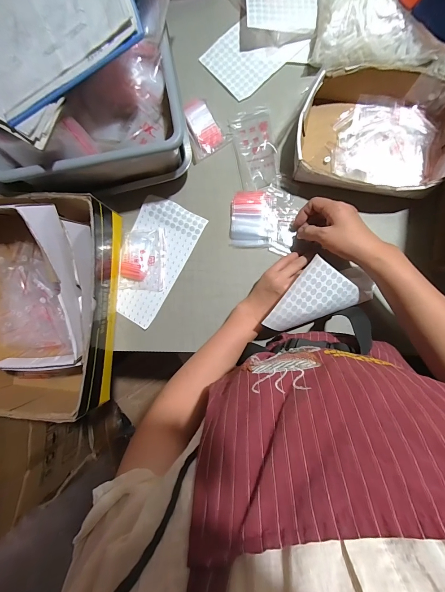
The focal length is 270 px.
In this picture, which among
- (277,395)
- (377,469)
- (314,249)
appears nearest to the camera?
(377,469)

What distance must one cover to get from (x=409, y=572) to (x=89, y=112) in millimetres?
551

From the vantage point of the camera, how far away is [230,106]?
507mm

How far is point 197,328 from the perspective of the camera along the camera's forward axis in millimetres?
509

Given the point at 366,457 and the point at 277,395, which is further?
the point at 277,395

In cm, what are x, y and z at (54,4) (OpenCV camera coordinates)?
(-20.4, -35.5, 33.4)

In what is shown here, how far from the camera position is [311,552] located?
6.06 inches

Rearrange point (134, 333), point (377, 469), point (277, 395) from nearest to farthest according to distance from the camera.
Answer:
point (377, 469)
point (277, 395)
point (134, 333)

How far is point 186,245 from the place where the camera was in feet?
1.672

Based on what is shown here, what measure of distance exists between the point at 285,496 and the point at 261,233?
0.397 meters

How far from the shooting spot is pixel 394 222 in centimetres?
47.1

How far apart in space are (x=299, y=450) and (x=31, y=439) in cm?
74.6

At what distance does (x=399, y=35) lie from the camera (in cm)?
44.4

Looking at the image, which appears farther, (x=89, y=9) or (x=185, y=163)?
(x=185, y=163)

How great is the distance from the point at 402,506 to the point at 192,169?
53.0 cm

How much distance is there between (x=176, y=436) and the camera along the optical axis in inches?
14.02

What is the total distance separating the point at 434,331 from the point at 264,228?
291 mm

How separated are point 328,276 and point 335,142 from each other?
258mm

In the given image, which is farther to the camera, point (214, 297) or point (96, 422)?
point (96, 422)

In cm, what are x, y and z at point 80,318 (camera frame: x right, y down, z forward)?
(-22.1, 3.5, 43.0)

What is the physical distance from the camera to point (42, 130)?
1.153 ft

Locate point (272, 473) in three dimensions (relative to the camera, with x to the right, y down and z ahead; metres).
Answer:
(0.035, 0.123, 0.189)

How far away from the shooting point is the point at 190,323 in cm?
51.1
